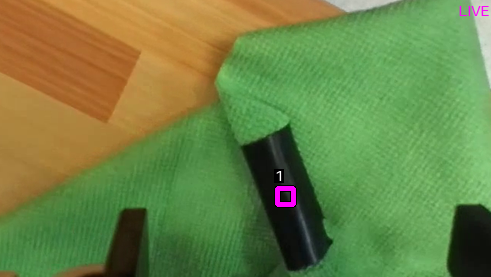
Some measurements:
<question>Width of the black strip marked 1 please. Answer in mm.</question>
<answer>19 mm.</answer>
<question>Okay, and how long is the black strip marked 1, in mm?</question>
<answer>51 mm.</answer>
